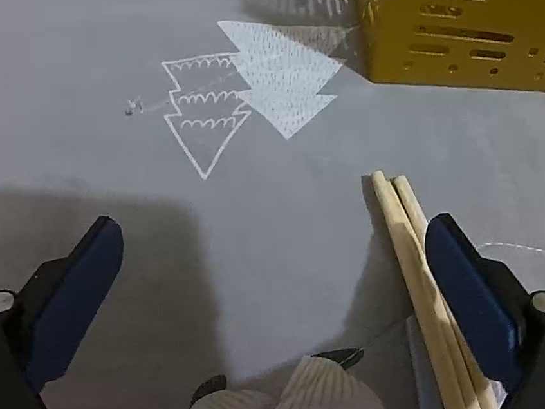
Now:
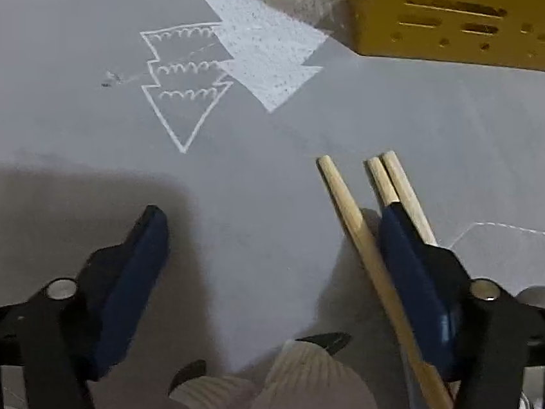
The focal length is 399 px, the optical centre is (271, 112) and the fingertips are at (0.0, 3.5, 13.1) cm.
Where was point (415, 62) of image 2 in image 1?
[425, 88]
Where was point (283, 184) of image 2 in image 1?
[300, 208]
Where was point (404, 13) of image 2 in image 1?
[414, 41]
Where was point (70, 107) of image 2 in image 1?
[93, 134]
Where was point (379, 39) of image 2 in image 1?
[391, 67]
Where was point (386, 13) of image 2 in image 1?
[397, 42]
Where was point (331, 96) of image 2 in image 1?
[345, 123]
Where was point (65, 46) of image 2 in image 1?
[87, 75]
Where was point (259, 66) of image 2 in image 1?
[276, 95]
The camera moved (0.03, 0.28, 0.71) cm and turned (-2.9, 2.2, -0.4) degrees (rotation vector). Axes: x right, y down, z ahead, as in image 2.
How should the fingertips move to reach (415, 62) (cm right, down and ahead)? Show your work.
In image 1: (425, 88)
Lens distortion: small
With the camera's turn undone = (425, 88) rotated by (2.9, -2.2, 0.4) degrees = (408, 69)
Parallax in x = 408 - 415 = -7 px, too small to triangulate
Depth ≈ 17.2 cm
Right of the camera ≈ 6.5 cm
Down from the camera ≈ -2.3 cm
From the fingertips = (right, down, depth) - fingertips = (6.5, -2.3, 17.2) - (0.0, 3.5, 13.1) = (6.5, -5.8, 4.1) cm
Between the fingers? no
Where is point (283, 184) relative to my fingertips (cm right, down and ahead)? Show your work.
In image 1: (300, 208)
Lens distortion: small
With the camera's turn undone = (300, 208) rotated by (2.9, -2.2, 0.4) degrees = (284, 187)
Parallax in y = 187 - 184 = 3 px, too small to triangulate
Depth ≈ 13.2 cm
Right of the camera = (x - centre x) * depth / focal length = (283 - 271) * 13.2 / 399 = 0.4 cm
Down from the camera = (y - centre y) * depth / focal length = (184 - 112) * 13.2 / 399 = 2.4 cm
From the fingertips = (right, down, depth) - fingertips = (0.4, 2.4, 13.2) - (0.0, 3.5, 13.1) = (0.4, -1.1, 0.1) cm
Between the fingers? maybe
